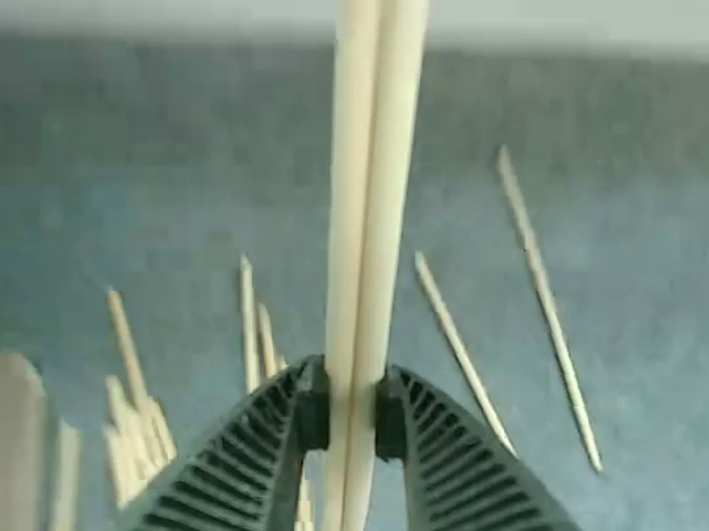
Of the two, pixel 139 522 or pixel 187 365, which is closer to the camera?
pixel 139 522

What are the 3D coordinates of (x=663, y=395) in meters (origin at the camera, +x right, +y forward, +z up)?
(0.179, 0.333, -0.075)

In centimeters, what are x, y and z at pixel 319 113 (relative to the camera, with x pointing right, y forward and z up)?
(-2.2, 38.3, 9.8)

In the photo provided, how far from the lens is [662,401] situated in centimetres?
33.2

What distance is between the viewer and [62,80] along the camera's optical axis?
1.231 feet

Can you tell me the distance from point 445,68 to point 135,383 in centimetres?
27.7

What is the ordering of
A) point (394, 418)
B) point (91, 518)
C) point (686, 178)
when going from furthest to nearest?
point (686, 178), point (91, 518), point (394, 418)

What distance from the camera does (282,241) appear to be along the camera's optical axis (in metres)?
0.352

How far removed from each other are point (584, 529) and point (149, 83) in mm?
361

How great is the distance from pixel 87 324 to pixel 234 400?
0.292 feet

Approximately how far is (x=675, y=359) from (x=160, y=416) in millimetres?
293

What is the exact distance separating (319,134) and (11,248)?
18.5 cm

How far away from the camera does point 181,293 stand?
0.338 m

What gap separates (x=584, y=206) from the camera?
376mm

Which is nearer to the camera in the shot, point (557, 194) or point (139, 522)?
point (139, 522)

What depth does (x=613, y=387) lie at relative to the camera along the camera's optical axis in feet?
1.094

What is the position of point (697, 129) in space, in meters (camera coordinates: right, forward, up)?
(0.242, 0.405, 0.096)

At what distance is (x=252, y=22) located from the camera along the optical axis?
38.0 centimetres

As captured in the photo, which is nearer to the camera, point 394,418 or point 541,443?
point 394,418

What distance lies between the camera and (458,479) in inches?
3.61

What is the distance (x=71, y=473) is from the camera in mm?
301

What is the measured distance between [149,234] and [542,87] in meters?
0.275

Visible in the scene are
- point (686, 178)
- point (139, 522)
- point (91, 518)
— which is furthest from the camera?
point (686, 178)
